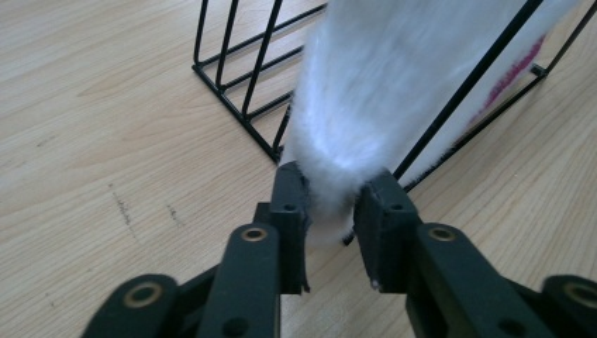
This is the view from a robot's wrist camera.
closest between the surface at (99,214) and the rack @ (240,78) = surface at (99,214)
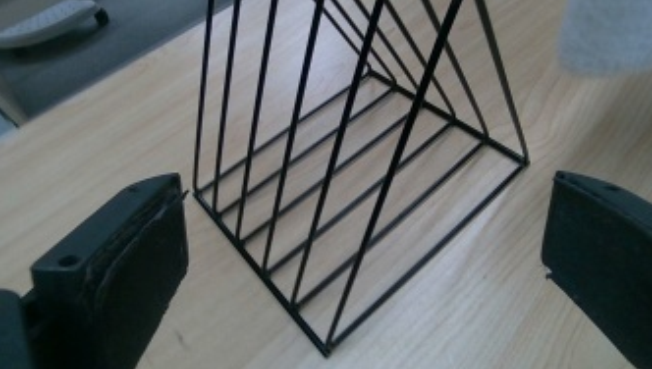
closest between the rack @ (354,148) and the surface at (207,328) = surface at (207,328)
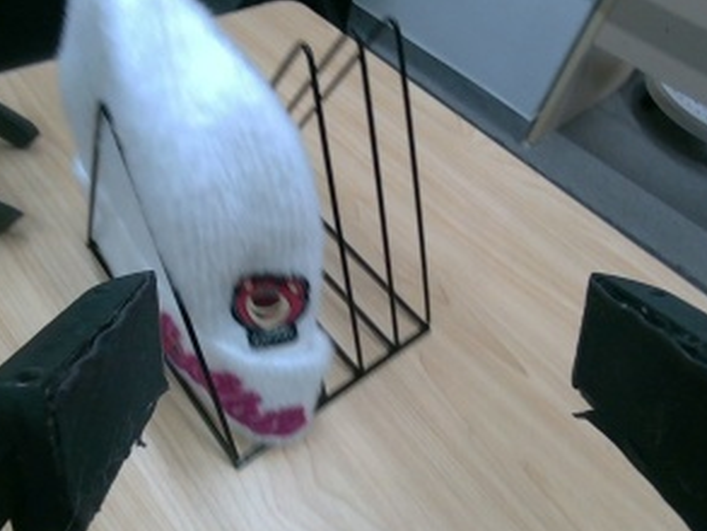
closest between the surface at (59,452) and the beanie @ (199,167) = surface at (59,452)
